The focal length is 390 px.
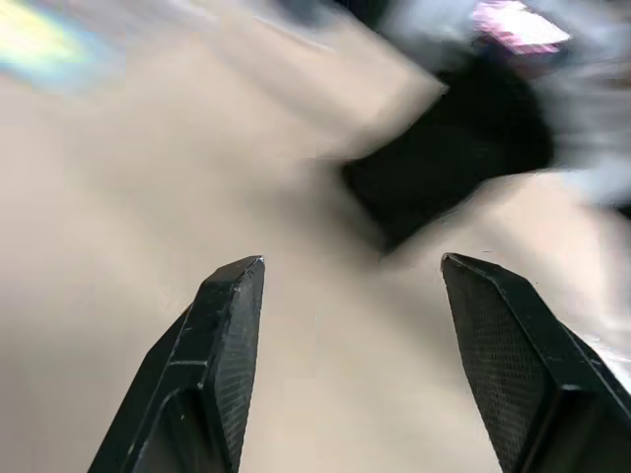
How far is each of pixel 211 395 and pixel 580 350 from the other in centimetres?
5.9

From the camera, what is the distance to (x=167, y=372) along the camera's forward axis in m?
0.060

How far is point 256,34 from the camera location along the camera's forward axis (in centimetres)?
45.6

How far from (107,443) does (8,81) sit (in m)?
0.254

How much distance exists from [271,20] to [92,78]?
324 mm

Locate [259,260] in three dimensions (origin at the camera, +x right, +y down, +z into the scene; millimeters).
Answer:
(-14, 6, 100)

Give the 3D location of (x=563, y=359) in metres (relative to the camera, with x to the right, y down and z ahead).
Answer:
(0.039, 0.019, 0.060)

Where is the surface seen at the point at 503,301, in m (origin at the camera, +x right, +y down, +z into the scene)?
(0.035, 0.012, 0.071)

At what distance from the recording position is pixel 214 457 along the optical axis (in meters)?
0.066

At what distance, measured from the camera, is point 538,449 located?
62 mm

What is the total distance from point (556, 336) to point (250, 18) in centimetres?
52.5

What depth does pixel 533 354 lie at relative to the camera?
6.1cm

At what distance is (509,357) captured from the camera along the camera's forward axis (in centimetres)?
6.8

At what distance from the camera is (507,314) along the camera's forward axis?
70mm

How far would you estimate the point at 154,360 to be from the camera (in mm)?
63

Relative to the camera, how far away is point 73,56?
262 mm
